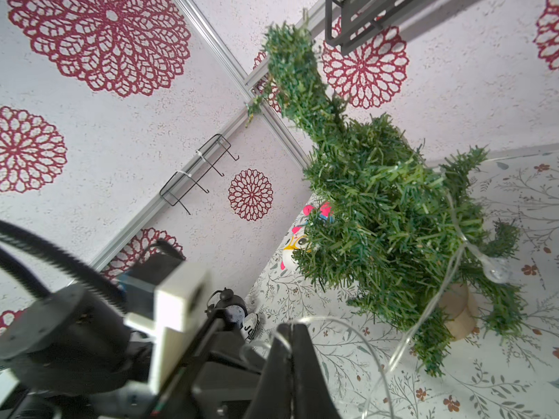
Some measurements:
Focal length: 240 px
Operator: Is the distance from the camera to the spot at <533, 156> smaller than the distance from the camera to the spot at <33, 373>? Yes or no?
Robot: no
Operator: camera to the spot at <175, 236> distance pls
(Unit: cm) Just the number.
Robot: 71
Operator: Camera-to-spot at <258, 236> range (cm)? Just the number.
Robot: 85
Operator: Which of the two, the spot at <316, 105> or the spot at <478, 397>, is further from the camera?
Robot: spot at <478, 397>
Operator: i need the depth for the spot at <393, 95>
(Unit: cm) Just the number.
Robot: 54
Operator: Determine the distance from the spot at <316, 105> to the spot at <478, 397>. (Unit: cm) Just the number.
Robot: 37
